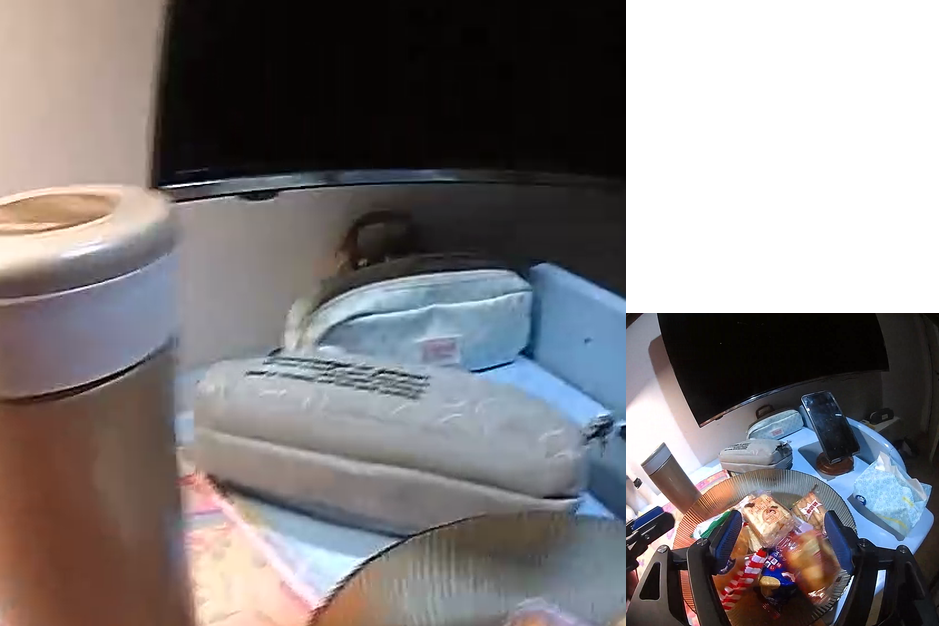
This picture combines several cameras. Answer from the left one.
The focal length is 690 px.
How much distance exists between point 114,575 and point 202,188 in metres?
0.232

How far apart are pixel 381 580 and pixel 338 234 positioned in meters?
0.348

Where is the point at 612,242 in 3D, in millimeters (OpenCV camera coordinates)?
(326, -90, 720)

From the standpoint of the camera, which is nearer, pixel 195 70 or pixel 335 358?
pixel 195 70

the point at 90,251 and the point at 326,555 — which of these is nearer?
the point at 90,251

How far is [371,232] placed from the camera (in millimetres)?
541

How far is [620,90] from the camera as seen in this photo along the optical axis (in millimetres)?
485

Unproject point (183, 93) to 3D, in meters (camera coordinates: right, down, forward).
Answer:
(-0.070, -0.112, 0.332)

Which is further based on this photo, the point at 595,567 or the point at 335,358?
the point at 335,358

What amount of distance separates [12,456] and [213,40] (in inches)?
9.56

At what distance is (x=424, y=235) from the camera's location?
0.579 meters

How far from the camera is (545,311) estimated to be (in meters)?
0.548

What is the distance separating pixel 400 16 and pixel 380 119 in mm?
64

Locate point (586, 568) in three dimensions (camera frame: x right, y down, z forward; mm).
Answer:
(122, 114, 273)

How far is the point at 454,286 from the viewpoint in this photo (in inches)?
19.76

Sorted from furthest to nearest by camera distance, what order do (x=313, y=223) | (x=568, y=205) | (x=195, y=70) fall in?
(x=568, y=205) > (x=313, y=223) > (x=195, y=70)

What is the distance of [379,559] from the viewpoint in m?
0.226

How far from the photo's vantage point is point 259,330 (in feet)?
1.757

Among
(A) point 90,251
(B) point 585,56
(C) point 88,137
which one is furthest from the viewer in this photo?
(B) point 585,56

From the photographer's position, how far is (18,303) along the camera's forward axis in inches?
5.39

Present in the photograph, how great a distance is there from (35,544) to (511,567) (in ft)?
0.641

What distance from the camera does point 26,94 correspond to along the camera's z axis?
37.8 cm

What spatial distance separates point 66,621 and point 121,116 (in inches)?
12.78
